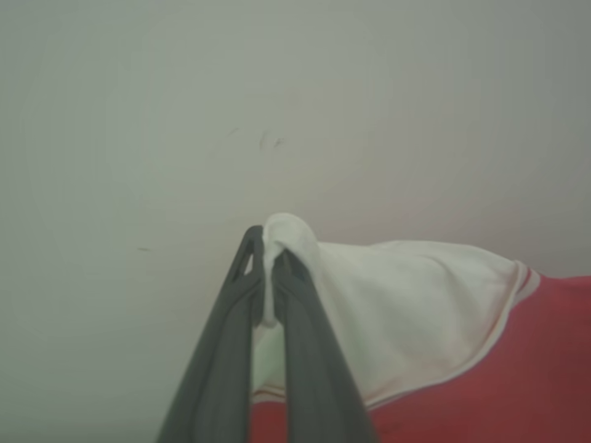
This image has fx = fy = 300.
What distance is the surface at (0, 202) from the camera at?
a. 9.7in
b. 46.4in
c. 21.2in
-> a
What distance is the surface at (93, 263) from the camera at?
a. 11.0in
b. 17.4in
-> a
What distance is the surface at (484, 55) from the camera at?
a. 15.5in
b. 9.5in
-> b
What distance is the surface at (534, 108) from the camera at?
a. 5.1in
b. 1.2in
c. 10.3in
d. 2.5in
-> c
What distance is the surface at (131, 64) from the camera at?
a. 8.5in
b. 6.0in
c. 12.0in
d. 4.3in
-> a
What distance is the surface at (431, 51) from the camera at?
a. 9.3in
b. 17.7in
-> a
